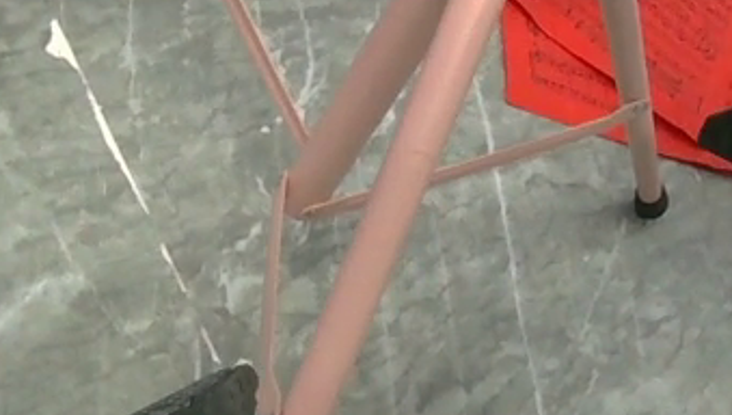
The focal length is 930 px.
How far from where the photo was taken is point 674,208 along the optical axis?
548 millimetres

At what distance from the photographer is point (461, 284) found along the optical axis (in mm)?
455

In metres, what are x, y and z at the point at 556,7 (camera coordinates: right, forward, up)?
(0.124, 0.601, 0.129)

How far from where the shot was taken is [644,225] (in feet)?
1.737

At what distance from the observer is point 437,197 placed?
1.571 feet

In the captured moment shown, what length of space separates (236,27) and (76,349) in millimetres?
187

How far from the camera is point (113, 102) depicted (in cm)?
43.5

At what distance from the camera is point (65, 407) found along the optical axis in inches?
14.02

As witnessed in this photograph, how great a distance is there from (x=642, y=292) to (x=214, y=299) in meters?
0.235

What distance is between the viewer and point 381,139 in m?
0.483

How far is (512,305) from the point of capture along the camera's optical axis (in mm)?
459

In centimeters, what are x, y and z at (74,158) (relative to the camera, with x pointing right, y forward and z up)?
(-11.5, 41.3, 1.8)

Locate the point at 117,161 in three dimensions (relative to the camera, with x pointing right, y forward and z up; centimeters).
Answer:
(-10.0, 42.0, 1.8)

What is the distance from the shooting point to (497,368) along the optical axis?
43.6 centimetres

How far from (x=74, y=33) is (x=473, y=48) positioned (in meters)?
0.260

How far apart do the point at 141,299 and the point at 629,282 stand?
256mm

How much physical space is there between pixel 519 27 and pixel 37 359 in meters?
0.343
